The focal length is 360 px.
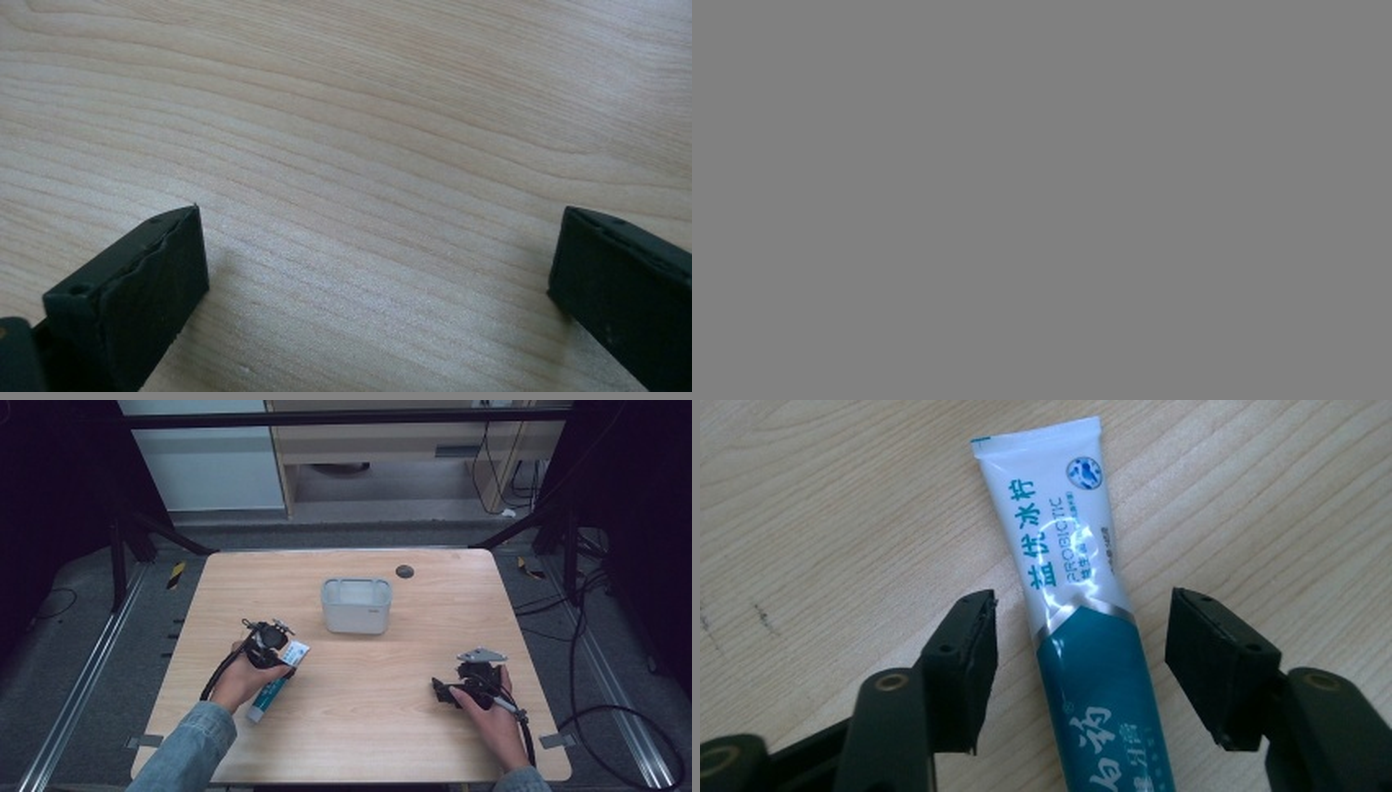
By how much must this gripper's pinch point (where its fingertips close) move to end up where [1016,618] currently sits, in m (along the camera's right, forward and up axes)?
(-0.021, 0.017, -0.001)

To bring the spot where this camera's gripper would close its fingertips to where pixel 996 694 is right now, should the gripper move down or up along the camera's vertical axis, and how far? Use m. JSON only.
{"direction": "down", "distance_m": 0.029}

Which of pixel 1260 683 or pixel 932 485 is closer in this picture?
pixel 1260 683

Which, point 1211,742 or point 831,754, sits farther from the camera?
point 1211,742

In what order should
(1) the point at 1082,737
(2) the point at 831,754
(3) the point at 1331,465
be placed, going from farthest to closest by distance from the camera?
(3) the point at 1331,465, (1) the point at 1082,737, (2) the point at 831,754

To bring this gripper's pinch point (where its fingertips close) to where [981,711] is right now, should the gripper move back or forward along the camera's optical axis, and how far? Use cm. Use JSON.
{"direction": "back", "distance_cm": 3.3}

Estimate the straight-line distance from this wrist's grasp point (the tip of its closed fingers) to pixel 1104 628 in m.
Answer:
0.009

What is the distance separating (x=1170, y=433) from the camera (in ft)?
0.433

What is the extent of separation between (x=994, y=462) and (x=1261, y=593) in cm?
10.6

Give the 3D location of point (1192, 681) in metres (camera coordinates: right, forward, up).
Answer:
(0.036, 0.088, -0.021)

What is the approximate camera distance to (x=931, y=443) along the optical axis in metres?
0.136

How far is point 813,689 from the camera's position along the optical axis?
5.24 inches

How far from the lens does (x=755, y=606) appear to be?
0.136 m

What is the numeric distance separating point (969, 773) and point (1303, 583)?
13.8cm

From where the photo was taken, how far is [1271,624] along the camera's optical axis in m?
0.126

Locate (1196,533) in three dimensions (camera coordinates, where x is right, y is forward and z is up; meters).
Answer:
(0.055, 0.129, 0.023)

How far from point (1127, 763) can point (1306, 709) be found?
0.058 meters

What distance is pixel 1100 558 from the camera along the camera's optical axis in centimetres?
11.4

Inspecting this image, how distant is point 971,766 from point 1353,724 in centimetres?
11.3

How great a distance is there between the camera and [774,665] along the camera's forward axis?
13.4cm

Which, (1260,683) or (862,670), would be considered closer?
(1260,683)

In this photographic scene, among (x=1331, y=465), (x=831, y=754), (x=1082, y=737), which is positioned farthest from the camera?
(x=1331, y=465)

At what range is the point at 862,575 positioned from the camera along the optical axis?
135 millimetres

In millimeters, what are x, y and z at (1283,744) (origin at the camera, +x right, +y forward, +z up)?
(44, 65, -28)

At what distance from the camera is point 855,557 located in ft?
0.443

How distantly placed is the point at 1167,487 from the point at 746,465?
0.540 ft
